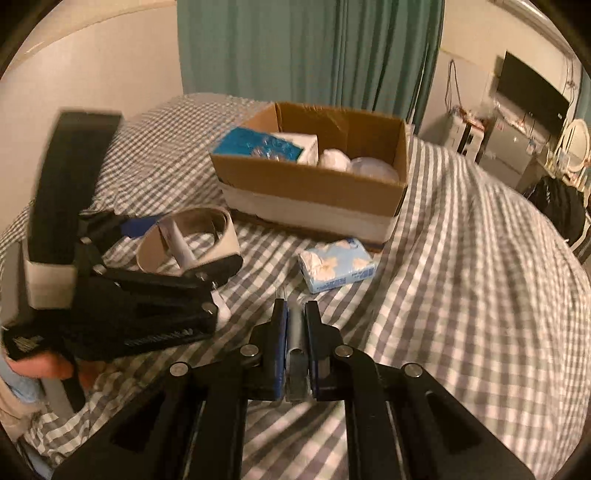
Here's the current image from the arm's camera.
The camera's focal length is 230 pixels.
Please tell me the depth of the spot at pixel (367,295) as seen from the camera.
The depth is 22.5 cm.
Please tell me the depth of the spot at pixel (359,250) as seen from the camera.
The depth is 24.8 cm.
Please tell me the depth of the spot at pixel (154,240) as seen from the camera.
The depth is 18.0 cm.
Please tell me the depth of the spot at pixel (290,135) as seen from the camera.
The depth is 30.7 cm.
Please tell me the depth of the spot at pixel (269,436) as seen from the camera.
The depth is 12.5 cm.
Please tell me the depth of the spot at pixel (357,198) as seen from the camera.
The depth is 21.8 cm.
